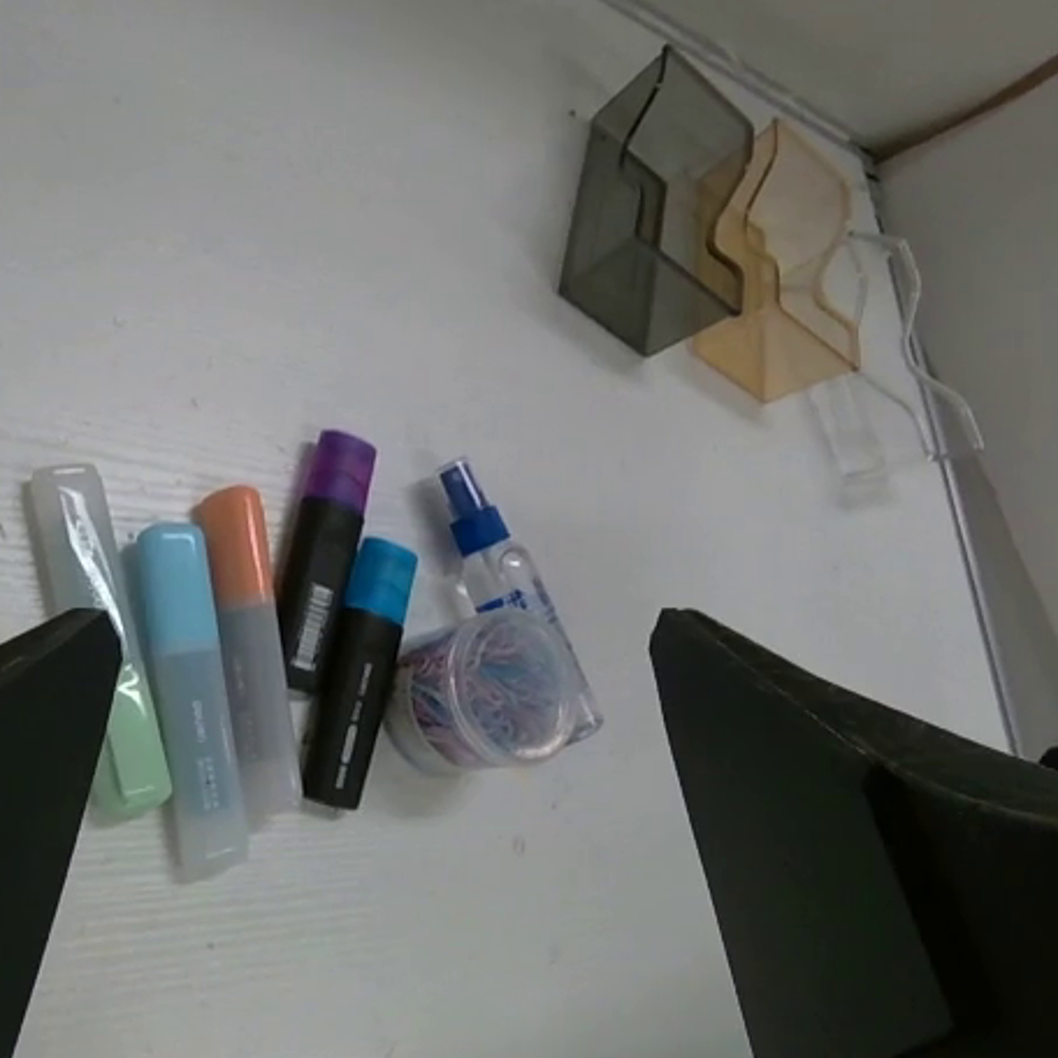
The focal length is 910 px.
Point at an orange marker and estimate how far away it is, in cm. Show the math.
Position in the image: (242, 632)
Edge pixels: (223, 490), (283, 809)
Apparent size = √((283 - 223)² + (809 - 490)²) = 325 px
Physical size ≈ 11.6 cm
Depth = focal length · physical size / apparent size = 910 · 11.6 / 325 = 32.5 cm
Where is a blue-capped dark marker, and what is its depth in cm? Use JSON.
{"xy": [358, 680], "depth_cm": 34.7}
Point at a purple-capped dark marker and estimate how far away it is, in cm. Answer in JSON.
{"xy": [323, 551], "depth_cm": 35.4}
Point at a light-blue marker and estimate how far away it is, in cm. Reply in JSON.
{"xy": [191, 701], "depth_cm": 30.7}
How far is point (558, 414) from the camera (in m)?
0.476
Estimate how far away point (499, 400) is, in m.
0.454
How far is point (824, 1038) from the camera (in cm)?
9.1
